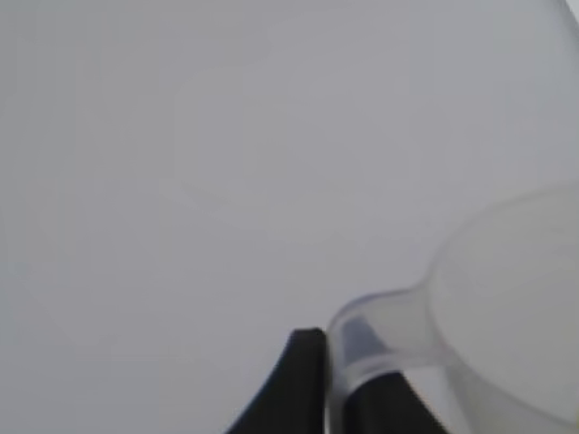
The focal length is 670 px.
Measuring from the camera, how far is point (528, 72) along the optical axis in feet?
1.911

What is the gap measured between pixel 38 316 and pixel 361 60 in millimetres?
340

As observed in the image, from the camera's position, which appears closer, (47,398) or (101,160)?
(47,398)

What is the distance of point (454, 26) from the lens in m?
0.613

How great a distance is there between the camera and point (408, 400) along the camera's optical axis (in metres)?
0.091

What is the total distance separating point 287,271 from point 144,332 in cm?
11.4

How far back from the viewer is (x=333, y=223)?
0.528m

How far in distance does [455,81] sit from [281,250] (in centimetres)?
21.9

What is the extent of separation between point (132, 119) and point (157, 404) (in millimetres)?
243

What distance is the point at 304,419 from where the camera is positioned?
3.49 inches

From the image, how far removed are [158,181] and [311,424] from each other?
1.587 feet

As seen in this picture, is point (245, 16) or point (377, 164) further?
point (245, 16)

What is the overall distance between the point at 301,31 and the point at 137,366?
12.96 inches

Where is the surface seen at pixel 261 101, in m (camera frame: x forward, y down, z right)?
(0.587, -0.100, -0.024)

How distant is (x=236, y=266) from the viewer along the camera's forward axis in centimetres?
51.9

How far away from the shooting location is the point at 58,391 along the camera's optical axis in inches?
19.32

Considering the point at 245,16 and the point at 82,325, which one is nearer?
the point at 82,325

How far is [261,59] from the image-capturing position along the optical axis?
0.609 meters

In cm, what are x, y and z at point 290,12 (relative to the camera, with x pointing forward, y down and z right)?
(63.4, -19.1, 0.1)

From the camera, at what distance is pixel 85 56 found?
62.2cm

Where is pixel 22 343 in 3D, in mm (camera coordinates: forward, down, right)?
(506, 92, -193)
